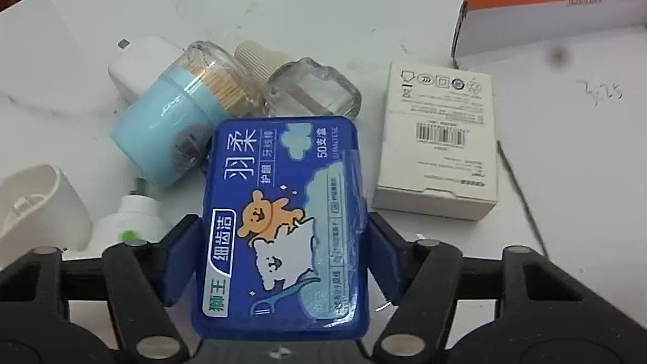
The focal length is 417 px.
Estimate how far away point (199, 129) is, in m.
0.195
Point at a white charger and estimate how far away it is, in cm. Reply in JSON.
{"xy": [140, 69], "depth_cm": 22.7}
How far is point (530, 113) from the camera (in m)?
0.218
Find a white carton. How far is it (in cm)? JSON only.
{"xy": [440, 149], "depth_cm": 18.6}
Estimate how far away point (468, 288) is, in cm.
9.2
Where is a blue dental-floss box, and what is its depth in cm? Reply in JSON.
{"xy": [285, 227], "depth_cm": 13.6}
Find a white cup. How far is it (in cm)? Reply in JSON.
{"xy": [29, 217], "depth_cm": 14.6}
